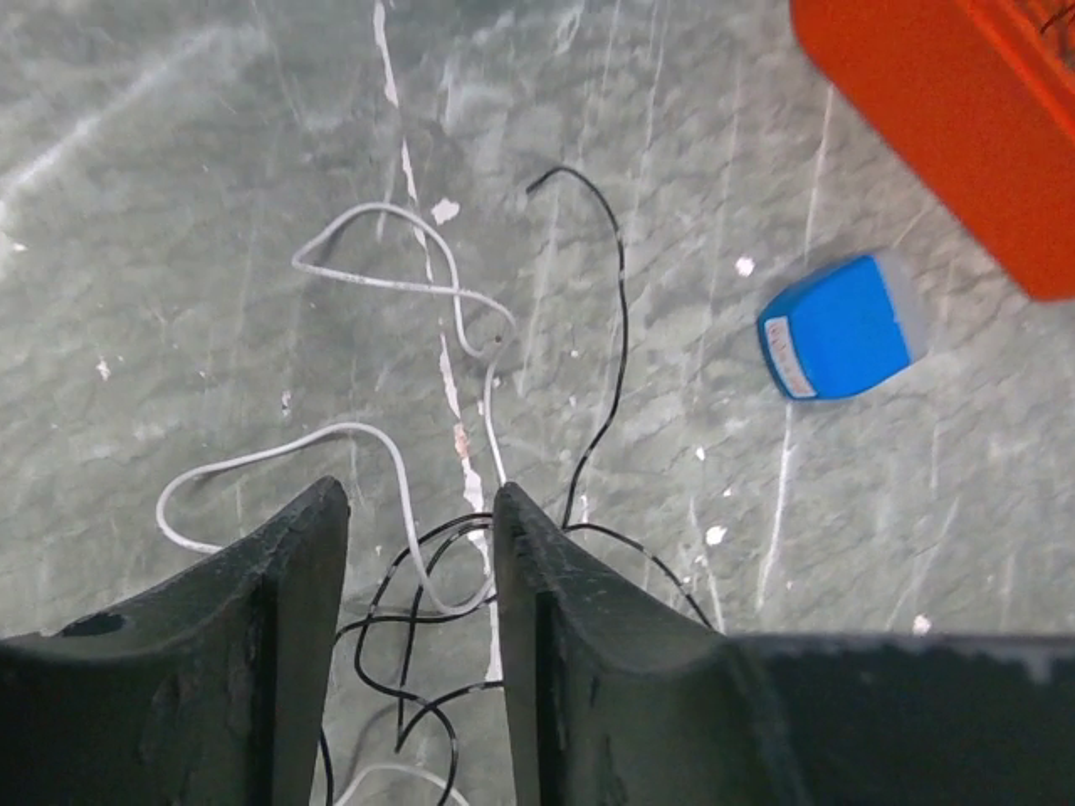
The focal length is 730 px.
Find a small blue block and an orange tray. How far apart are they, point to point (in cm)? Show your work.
Small blue block: at (844, 328), depth ~ 24.3 cm
Orange tray: at (1001, 88), depth ~ 23.7 cm
Difference in the image plane ~ 9.3 cm
Depth difference = 24.3 - 23.7 = 0.6 cm
Straight-line distance = sqrt(difference in the image plane**2 + depth difference**2) = sqrt(9.3**2 + 0.6**2) = 9.3 cm
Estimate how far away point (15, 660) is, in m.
0.039
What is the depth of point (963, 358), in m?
0.291
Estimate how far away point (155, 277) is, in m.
0.190
